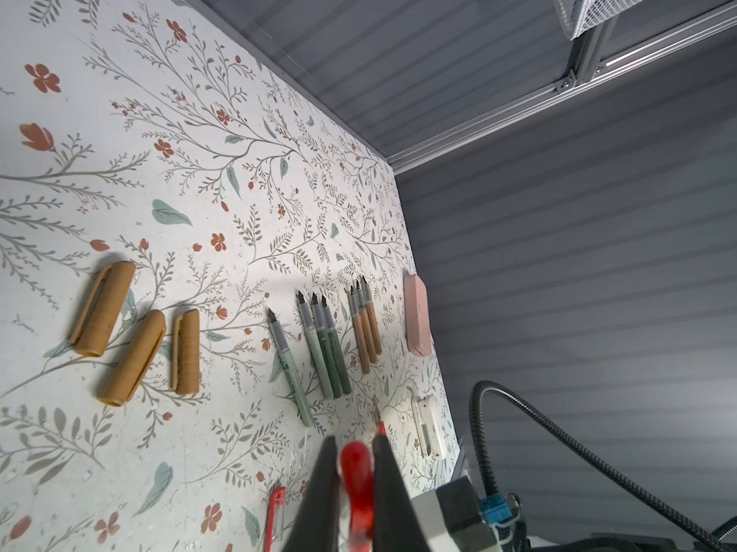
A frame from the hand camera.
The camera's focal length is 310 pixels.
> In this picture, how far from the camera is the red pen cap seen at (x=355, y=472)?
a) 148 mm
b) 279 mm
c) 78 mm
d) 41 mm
c) 78 mm
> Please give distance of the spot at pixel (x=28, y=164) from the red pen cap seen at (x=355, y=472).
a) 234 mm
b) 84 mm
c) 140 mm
a) 234 mm
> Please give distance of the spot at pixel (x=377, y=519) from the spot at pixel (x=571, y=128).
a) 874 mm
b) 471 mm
a) 874 mm
